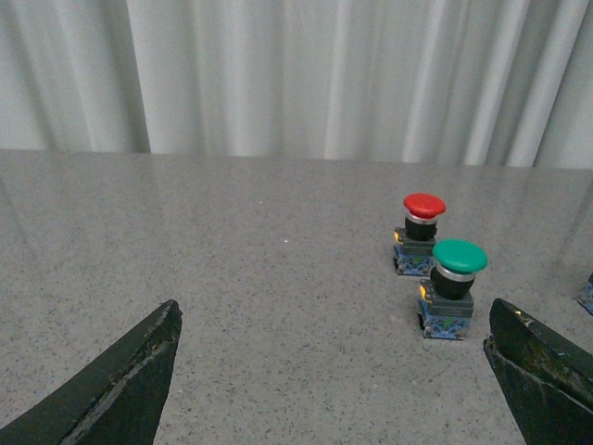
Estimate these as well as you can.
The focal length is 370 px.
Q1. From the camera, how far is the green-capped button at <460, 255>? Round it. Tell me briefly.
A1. The green-capped button at <460, 255> lies at roughly 27 cm from the camera.

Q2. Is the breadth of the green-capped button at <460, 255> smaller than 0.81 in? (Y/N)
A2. N

